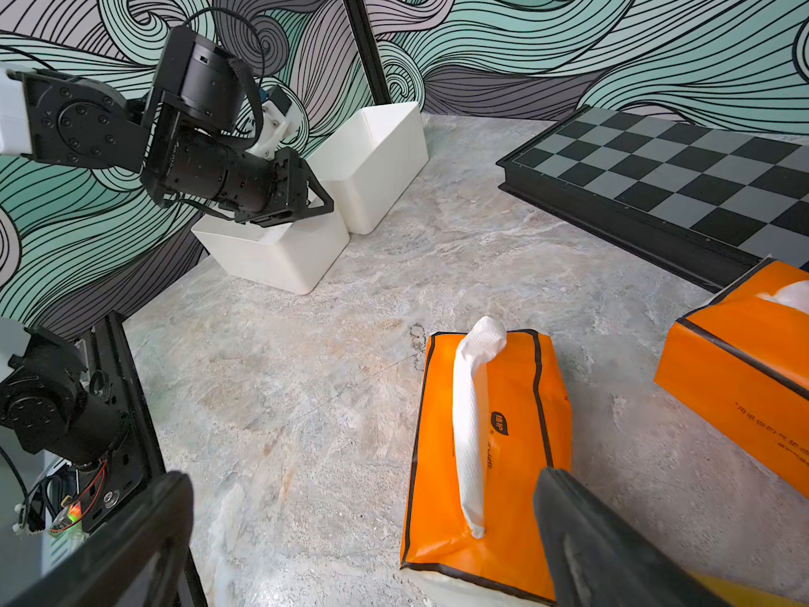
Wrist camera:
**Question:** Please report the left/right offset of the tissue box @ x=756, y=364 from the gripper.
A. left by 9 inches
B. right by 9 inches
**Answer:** B.

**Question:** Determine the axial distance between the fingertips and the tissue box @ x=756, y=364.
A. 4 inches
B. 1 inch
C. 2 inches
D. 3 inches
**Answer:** A.

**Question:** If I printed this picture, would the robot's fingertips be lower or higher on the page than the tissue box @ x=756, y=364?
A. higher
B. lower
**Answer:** B.

